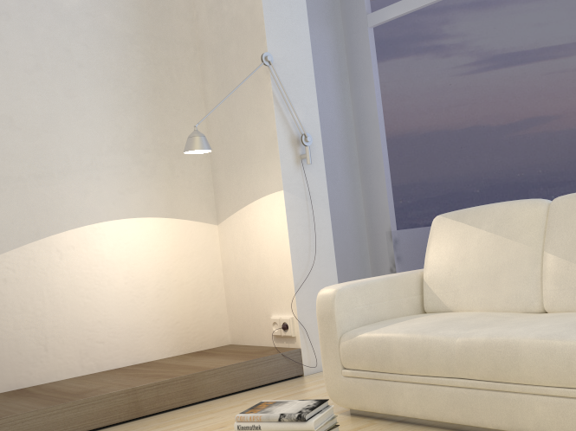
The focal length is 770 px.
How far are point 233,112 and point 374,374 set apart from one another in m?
2.18

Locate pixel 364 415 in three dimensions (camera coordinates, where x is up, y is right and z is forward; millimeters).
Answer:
(-865, 329, 3312)

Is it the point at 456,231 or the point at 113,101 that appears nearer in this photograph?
the point at 456,231

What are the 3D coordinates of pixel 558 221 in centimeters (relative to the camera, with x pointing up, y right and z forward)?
(-2, 114, 323)

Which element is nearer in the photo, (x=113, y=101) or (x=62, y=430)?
(x=62, y=430)

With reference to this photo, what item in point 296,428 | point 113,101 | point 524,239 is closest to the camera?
point 296,428

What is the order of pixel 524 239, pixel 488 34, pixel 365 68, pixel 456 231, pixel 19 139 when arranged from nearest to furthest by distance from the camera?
pixel 524 239 → pixel 456 231 → pixel 19 139 → pixel 365 68 → pixel 488 34

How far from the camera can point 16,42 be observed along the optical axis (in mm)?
4285

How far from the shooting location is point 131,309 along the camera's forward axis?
15.0 ft

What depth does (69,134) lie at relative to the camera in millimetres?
4430

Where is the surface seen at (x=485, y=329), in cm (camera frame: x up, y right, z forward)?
(-43, 75, 290)

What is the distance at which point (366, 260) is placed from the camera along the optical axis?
7534mm

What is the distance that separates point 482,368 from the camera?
9.10ft

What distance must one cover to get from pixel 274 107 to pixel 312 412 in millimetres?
2151

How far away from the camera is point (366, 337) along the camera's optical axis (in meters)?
3.23

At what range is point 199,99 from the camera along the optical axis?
5.03 m

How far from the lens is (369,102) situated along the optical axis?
24.4ft

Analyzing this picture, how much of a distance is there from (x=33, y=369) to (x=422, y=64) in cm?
780

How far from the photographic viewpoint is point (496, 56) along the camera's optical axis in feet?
34.3

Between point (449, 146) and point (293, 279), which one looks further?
point (449, 146)

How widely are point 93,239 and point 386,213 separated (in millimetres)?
3563

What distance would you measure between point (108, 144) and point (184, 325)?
47.6 inches

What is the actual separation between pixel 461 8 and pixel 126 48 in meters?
6.98
